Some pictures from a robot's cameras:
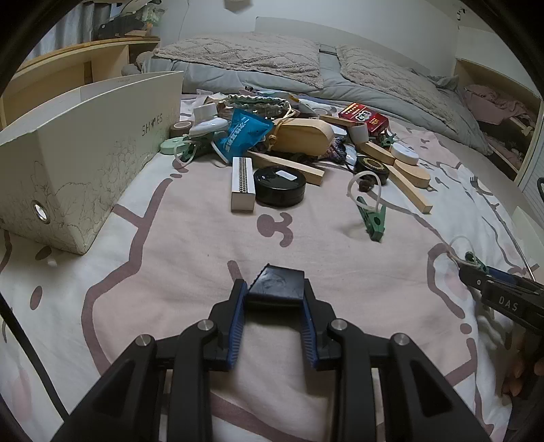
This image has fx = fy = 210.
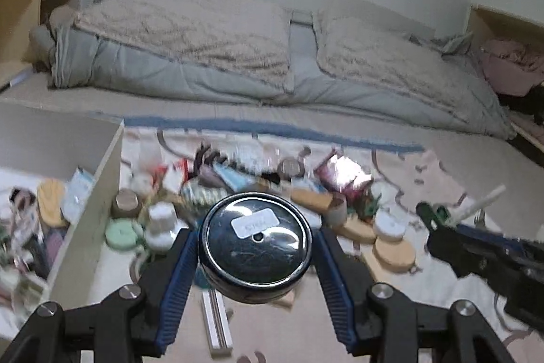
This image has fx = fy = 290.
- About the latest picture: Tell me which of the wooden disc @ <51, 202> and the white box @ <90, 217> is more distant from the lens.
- The wooden disc.
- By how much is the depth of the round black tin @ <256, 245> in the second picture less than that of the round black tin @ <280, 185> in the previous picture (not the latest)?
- 6.3 centimetres.
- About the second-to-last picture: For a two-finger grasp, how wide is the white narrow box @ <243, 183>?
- ~1.9 centimetres.
